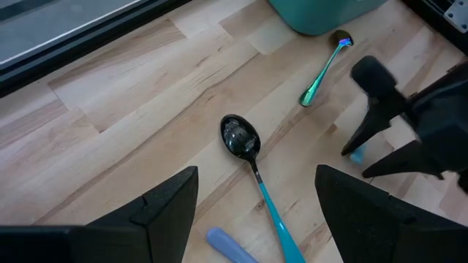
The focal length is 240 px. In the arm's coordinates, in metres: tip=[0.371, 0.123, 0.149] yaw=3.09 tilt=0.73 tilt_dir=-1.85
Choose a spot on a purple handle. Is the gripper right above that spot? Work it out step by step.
Purple handle: pixel (220, 240)
Spot straight below the gripper: (216, 203)
Error right in the picture ≈ 0.004 m
Error up in the picture ≈ -0.037 m
Picture right, in the arm's axes = (cos(yaw), sin(yaw)) = (cos(3.09), sin(3.09)) = (-0.999, 0.052)
Picture up, in the arm's axes = (-sin(yaw), cos(yaw)) = (-0.052, -0.999)
Move = error right × picture right + error up × picture up = 0.004 × (-0.999, 0.052) + (-0.037) × (-0.052, -0.999) = (-0.002, 0.037) m
New position = tip + move = (0.371, 0.123) + (-0.002, 0.037) = (0.369, 0.160) m
Distance to move = √((-0.002)² + 0.037²) = 0.037 m
Lined up (within 0.02 m)? 0.037 ≥ 0.02, so no
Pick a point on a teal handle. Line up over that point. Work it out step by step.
Teal handle: pixel (288, 243)
Spot straight below the gripper: (216, 203)
Error right in the picture ≈ 0.078 m
Error up in the picture ≈ -0.041 m
Picture right, in the arm's axes = (cos(yaw), sin(yaw)) = (cos(3.09), sin(3.09)) = (-0.999, 0.052)
Picture up, in the arm's axes = (-sin(yaw), cos(yaw)) = (-0.052, -0.999)
Move = error right × picture right + error up × picture up = 0.078 × (-0.999, 0.052) + (-0.041) × (-0.052, -0.999) = (-0.076, 0.045) m
New position = tip + move = (0.371, 0.123) + (-0.076, 0.045) = (0.295, 0.168) m
Distance to move = √((-0.076)² + 0.045²) = 0.088 m
Lined up to begin with (within 0.02 m)? 0.088 ≥ 0.02, so no
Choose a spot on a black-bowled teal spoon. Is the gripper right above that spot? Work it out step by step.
Black-bowled teal spoon: pixel (241, 139)
Spot straight below the gripper: (216, 203)
Error right in the picture ≈ 0.025 m
Error up in the picture ≈ 0.071 m
Picture right, in the arm's axes = (cos(yaw), sin(yaw)) = (cos(3.09), sin(3.09)) = (-0.999, 0.052)
Picture up, in the arm's axes = (-sin(yaw), cos(yaw)) = (-0.052, -0.999)
Move = error right × picture right + error up × picture up = 0.025 × (-0.999, 0.052) + 0.071 × (-0.052, -0.999) = (-0.029, -0.070) m
New position = tip + move = (0.371, 0.123) + (-0.029, -0.070) = (0.342, 0.053) m
Distance to move = √((-0.029)² + (-0.070)²) = 0.076 m
Lined up (within 0.02 m)? 0.076 ≥ 0.02, so no
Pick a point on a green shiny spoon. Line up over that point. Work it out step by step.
Green shiny spoon: pixel (340, 36)
Spot straight below the gripper: (216, 203)
Error right in the picture ≈ 0.190 m
Error up in the picture ≈ 0.258 m
Picture right, in the arm's axes = (cos(yaw), sin(yaw)) = (cos(3.09), sin(3.09)) = (-0.999, 0.052)
Picture up, in the arm's axes = (-sin(yaw), cos(yaw)) = (-0.052, -0.999)
Move = error right × picture right + error up × picture up = 0.190 × (-0.999, 0.052) + 0.258 × (-0.052, -0.999) = (-0.203, -0.248) m
New position = tip + move = (0.371, 0.123) + (-0.203, -0.248) = (0.168, -0.125) m
Distance to move = √((-0.203)² + (-0.248)²) = 0.320 m
Lined up to begin with (within 0.02 m)? 0.320 ≥ 0.02, so no
